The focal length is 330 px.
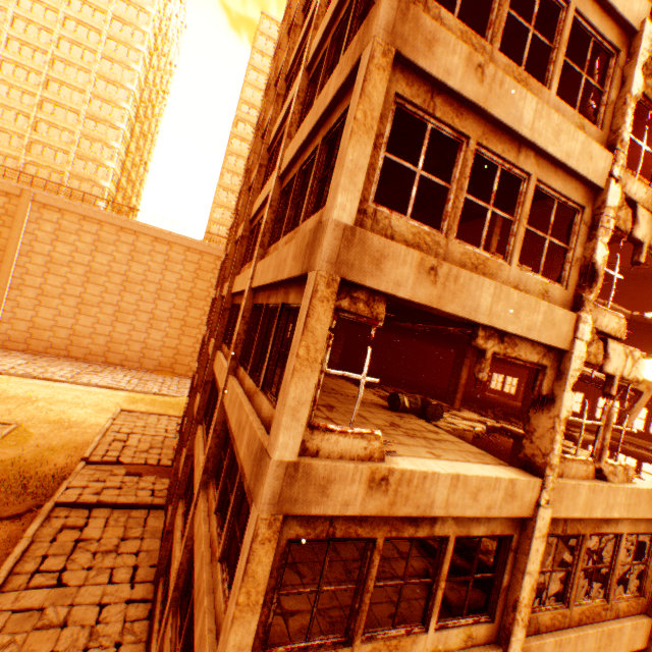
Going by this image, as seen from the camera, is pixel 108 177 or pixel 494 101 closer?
pixel 494 101

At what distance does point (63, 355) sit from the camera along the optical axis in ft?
131

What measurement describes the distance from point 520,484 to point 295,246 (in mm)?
5514

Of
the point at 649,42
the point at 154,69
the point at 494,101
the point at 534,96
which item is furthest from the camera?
the point at 154,69

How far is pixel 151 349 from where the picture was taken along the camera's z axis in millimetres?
43469

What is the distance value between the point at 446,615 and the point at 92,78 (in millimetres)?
67493

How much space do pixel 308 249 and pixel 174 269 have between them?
147 feet

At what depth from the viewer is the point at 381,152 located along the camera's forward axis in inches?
173

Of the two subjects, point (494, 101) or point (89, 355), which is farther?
point (89, 355)

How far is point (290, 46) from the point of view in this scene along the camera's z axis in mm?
13398

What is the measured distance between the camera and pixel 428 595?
5230 mm

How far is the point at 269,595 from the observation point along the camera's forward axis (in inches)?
163

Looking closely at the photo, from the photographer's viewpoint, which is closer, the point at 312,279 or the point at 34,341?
the point at 312,279

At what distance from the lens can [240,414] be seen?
19.8 feet

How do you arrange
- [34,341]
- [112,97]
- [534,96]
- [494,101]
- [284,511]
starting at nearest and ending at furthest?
[284,511], [494,101], [534,96], [34,341], [112,97]

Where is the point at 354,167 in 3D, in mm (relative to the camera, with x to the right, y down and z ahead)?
(349, -1972, 4059)

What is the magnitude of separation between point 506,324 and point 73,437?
2896 centimetres

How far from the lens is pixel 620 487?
6.73m

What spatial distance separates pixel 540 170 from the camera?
545 centimetres

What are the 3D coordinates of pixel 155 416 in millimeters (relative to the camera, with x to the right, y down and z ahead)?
(-15850, 8375, 30281)

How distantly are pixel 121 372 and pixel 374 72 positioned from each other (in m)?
44.9

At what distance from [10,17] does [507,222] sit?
221 ft

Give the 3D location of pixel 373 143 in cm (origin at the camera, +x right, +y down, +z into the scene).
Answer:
(62, -239, 427)
